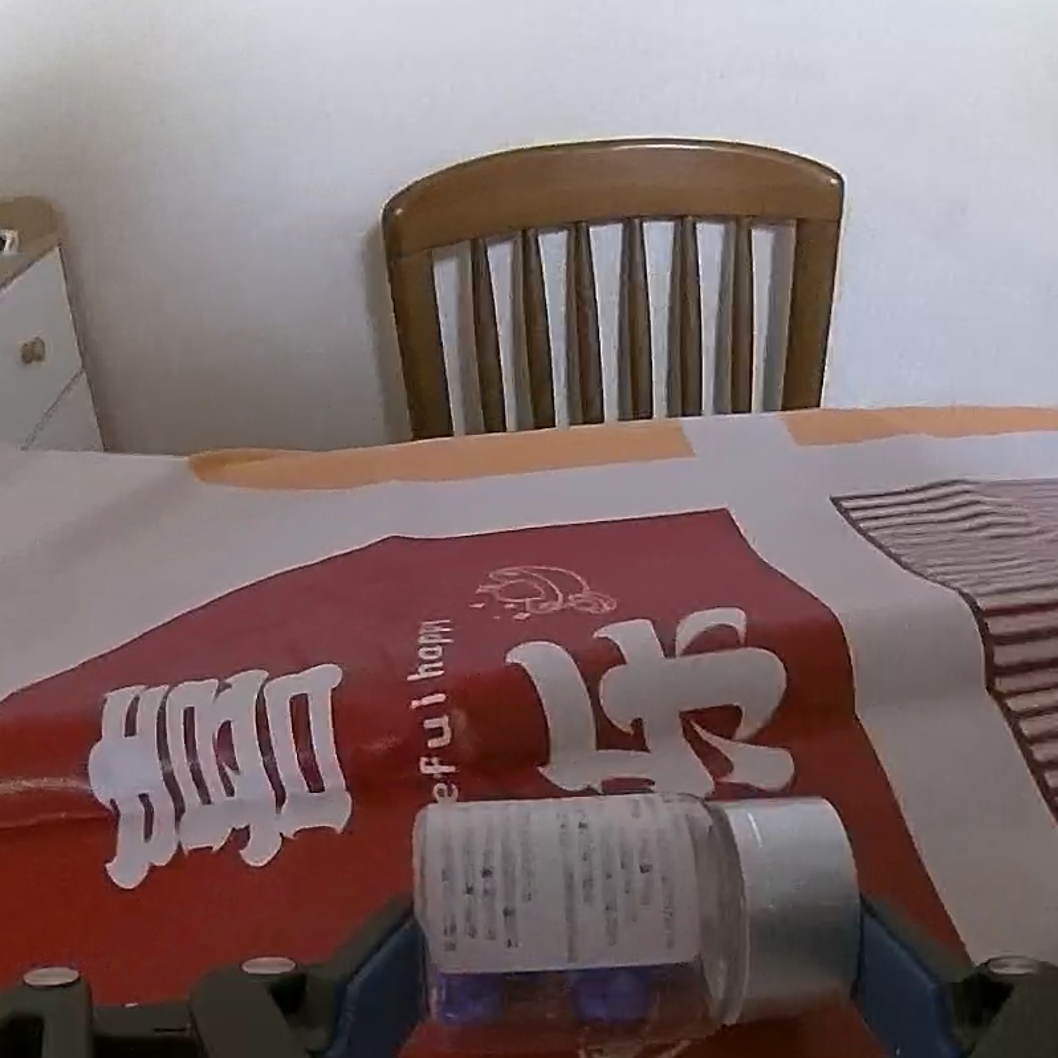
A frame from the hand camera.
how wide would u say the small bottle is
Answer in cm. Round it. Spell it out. four centimetres
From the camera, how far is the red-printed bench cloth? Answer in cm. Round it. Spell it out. twenty-five centimetres
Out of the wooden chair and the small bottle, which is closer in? the small bottle
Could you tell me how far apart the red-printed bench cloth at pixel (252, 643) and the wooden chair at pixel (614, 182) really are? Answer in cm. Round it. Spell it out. seventy-six centimetres
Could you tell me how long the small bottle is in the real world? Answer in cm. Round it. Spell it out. six centimetres
